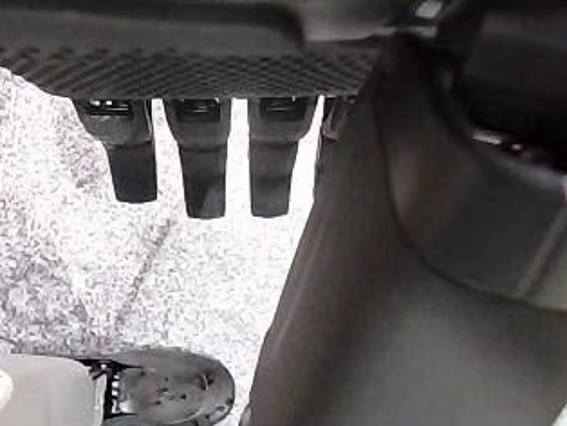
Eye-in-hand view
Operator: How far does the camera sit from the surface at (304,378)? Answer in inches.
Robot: 2.5
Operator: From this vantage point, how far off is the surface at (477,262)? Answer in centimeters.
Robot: 5.2
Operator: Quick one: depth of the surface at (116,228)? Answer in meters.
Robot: 0.487
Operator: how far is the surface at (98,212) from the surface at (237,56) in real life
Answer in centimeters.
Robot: 44.4
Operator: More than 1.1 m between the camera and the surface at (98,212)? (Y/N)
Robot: N
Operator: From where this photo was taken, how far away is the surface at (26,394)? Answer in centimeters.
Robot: 20.4
